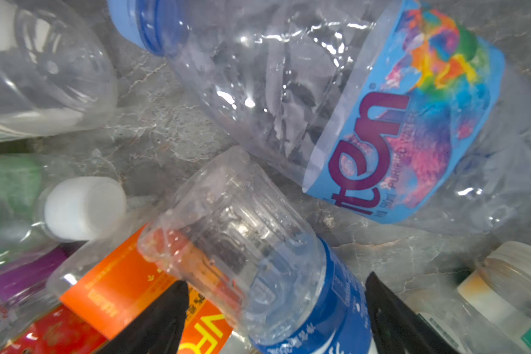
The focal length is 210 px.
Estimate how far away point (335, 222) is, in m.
0.148
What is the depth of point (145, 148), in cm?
13.6
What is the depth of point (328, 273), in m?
0.103
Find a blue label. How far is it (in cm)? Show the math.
Position in the image: (418, 118)
Opposite edges: (359, 95), (466, 149)
Apparent size = √((466 − 359)² + (149 − 95)²) = 120 px
Actual size ≈ 4.9 cm
Distance from the camera = focal length × actual size ÷ apparent size = 210 × 4.9 ÷ 120 = 8.6 cm
